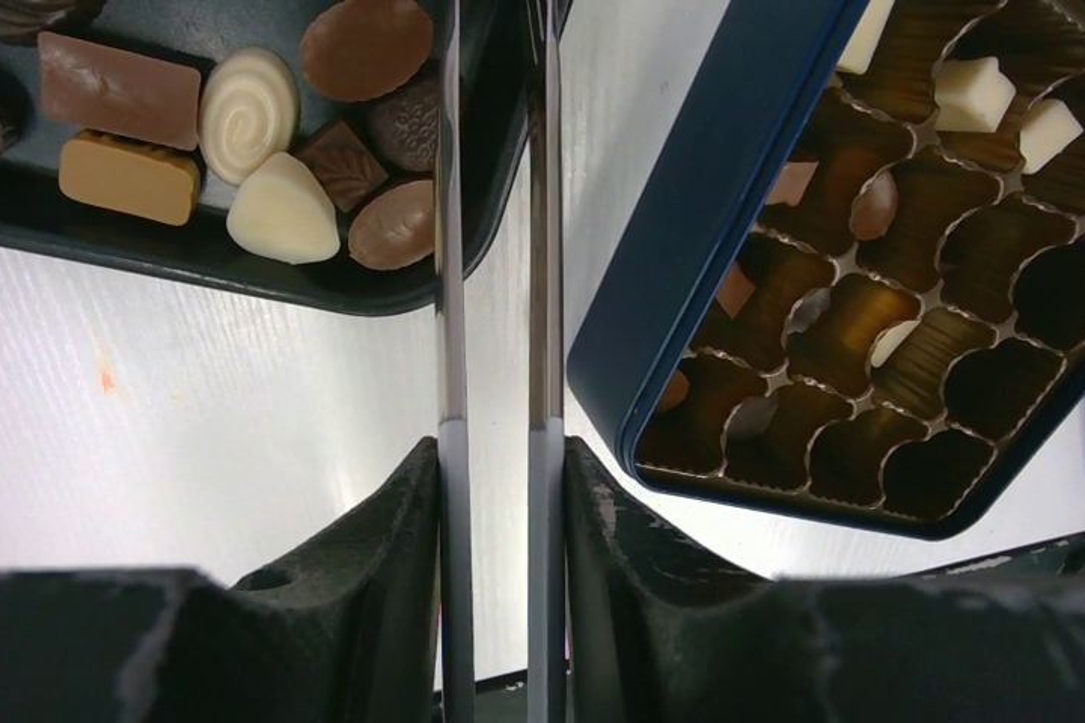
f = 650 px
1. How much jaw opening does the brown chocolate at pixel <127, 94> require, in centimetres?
2.0
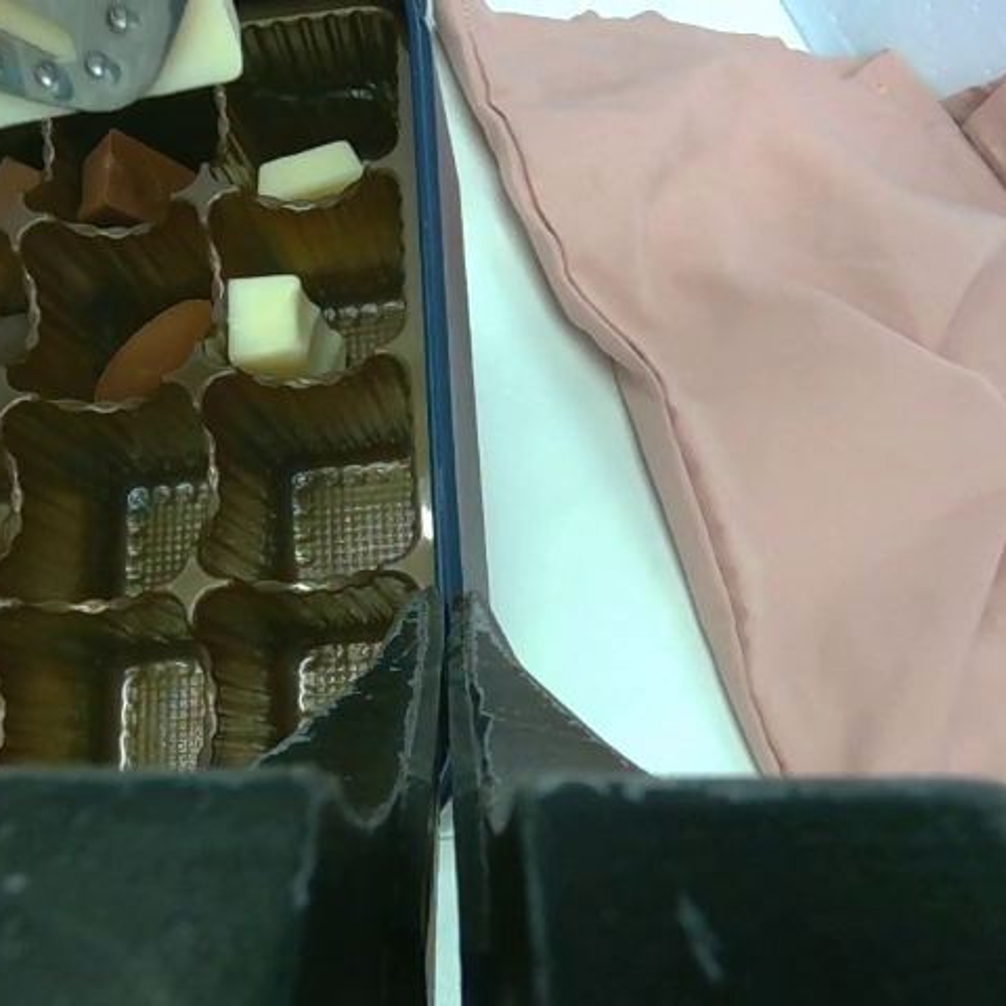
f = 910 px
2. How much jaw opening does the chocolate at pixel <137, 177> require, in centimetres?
2.1
